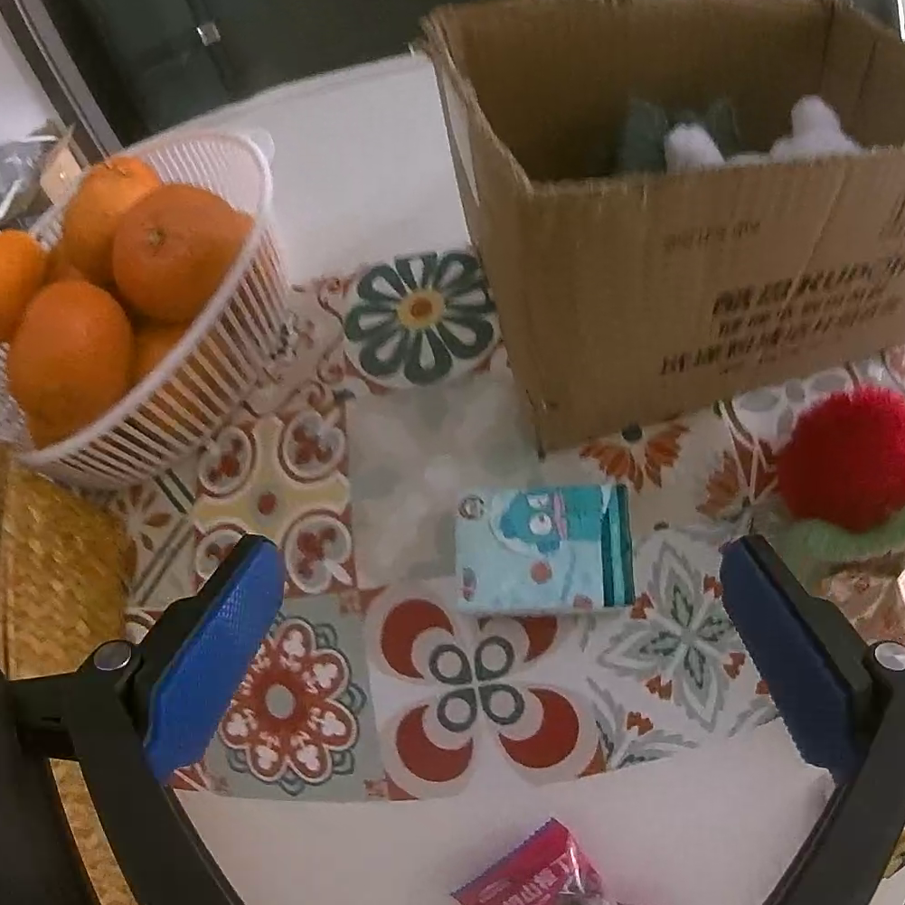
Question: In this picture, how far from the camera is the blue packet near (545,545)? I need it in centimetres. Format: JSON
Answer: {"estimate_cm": 21.2}

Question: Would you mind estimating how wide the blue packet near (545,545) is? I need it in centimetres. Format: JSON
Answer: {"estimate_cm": 7.0}

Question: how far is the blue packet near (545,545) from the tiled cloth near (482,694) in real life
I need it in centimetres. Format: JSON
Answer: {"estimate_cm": 7.2}

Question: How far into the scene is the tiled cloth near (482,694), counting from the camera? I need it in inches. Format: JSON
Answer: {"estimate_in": 8.2}

